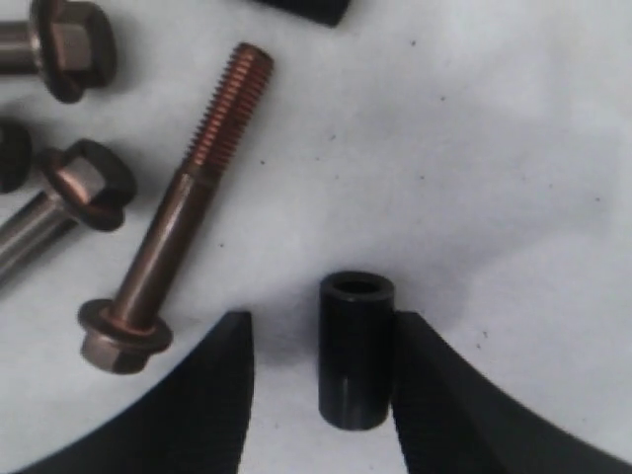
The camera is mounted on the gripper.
Taking depth into account, the spot at (402, 17) and the black sleeve @ (355, 356) are 7.1cm apart.
The black sleeve @ (355, 356) is at a depth of 10.3cm.
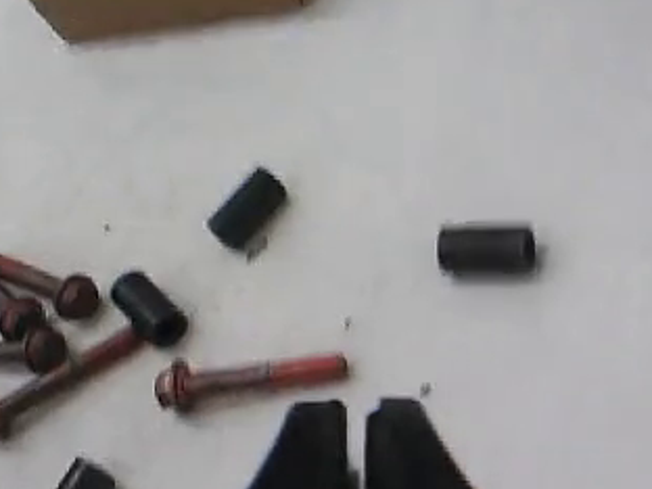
Taking depth into account, the spot at (400, 115) and the bolt @ (253, 373) are 13.4cm apart.
The spot at (400, 115) is at a depth of 45.2cm.
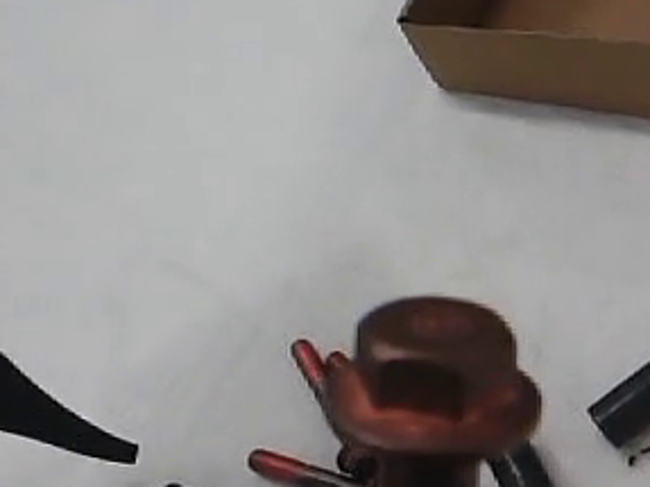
Taking depth into account, the bolt @ (435, 379) and the spot at (80, 44) are 61.8cm apart.
The bolt @ (435, 379) is at a depth of 9.2cm.
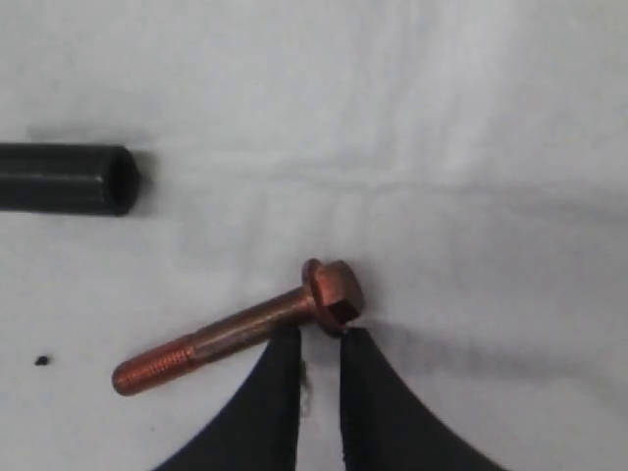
Taking depth into account, the spot at (349, 36) and the bolt @ (235, 329) are 8.1cm apart.
The bolt @ (235, 329) is at a depth of 12.7cm.
